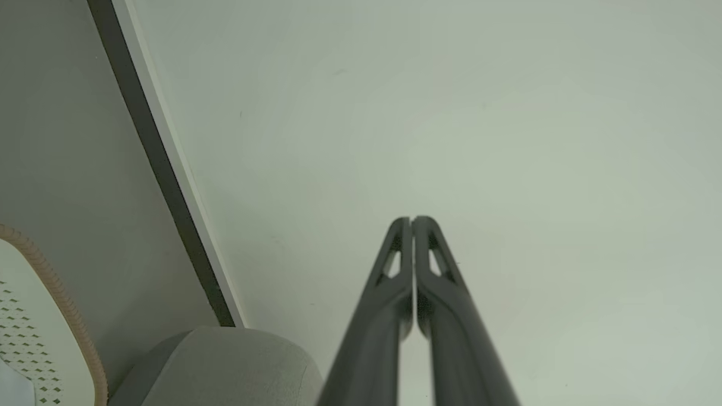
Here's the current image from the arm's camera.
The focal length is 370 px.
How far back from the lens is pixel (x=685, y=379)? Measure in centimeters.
92.2 centimetres
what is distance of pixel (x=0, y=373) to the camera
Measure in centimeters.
44.0 centimetres
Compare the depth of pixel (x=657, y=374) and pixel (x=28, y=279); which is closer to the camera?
pixel (x=28, y=279)
